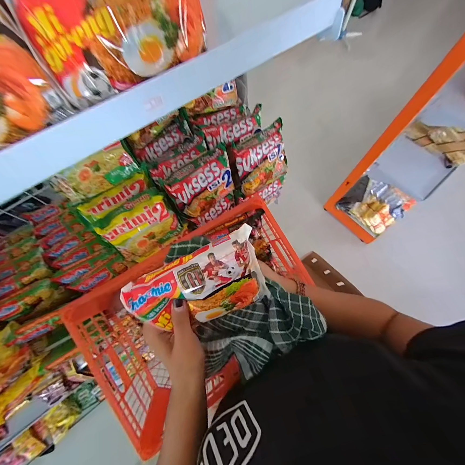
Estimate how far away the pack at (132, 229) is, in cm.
41.7
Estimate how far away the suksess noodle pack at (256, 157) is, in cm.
46.5
